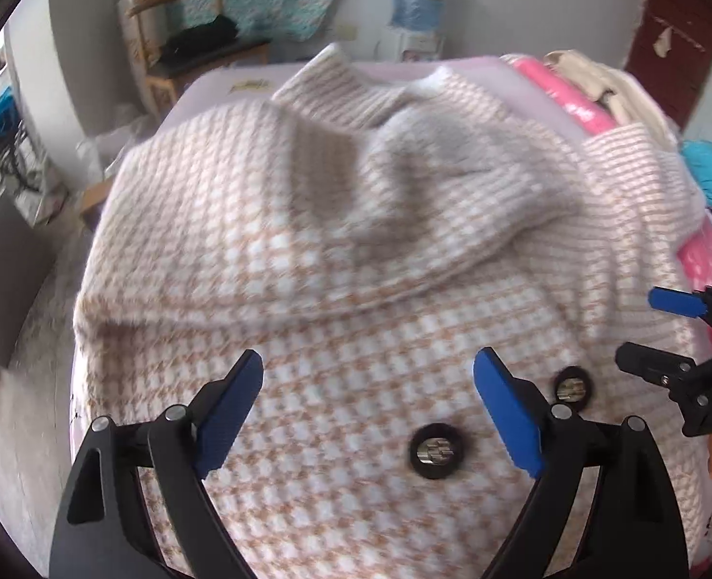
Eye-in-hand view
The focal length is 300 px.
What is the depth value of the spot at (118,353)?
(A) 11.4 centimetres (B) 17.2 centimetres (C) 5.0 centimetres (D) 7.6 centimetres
(A) 11.4 centimetres
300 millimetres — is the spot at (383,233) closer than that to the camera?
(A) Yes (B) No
(A) Yes
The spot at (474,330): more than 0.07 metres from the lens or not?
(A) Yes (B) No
(A) Yes
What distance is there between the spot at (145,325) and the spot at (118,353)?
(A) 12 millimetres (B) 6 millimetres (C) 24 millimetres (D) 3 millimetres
(C) 24 millimetres
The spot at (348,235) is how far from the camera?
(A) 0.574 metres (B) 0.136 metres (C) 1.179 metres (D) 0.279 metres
(B) 0.136 metres
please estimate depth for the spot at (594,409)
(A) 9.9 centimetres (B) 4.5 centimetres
(A) 9.9 centimetres
